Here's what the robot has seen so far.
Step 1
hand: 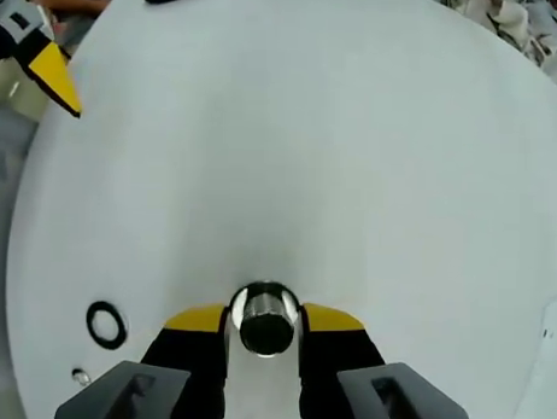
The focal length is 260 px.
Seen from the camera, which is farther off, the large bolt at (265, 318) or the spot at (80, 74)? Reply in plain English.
Comparing the spot at (80, 74) and the large bolt at (265, 318), the more distant object is the spot at (80, 74).
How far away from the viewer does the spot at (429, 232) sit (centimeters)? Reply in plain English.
The spot at (429, 232) lies at roughly 16.1cm from the camera.
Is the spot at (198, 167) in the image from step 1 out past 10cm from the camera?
Yep.
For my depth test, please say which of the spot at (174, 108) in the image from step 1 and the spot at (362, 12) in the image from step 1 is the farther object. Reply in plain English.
Between the spot at (174, 108) in the image from step 1 and the spot at (362, 12) in the image from step 1, the more distant from the lens is the spot at (362, 12) in the image from step 1.
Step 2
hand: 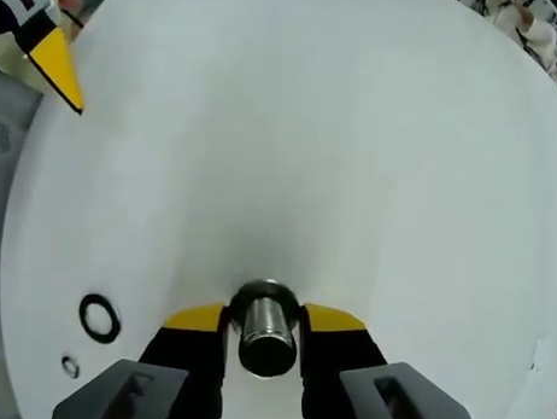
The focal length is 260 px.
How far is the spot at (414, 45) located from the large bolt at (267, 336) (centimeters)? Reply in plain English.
The real-world distance between the spot at (414, 45) and the large bolt at (267, 336) is approximately 25.2cm.
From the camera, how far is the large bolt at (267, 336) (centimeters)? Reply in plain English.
In this image, the depth of the large bolt at (267, 336) is roughly 7.7cm.
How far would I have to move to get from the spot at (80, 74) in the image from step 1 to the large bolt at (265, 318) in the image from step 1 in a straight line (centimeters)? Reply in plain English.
The vector from the spot at (80, 74) in the image from step 1 to the large bolt at (265, 318) in the image from step 1 has a length of 27.4cm.
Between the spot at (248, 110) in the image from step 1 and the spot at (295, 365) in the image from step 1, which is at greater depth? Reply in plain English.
When the spot at (248, 110) in the image from step 1 and the spot at (295, 365) in the image from step 1 are compared by camera distance, the farther is the spot at (248, 110) in the image from step 1.
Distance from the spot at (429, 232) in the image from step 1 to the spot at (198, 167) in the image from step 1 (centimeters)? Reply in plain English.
The estimated distance from the spot at (429, 232) in the image from step 1 to the spot at (198, 167) in the image from step 1 is 16.7cm.
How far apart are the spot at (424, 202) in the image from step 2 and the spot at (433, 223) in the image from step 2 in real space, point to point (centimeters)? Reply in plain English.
Straight-line distance, the spot at (424, 202) in the image from step 2 to the spot at (433, 223) in the image from step 2: 1.6cm.
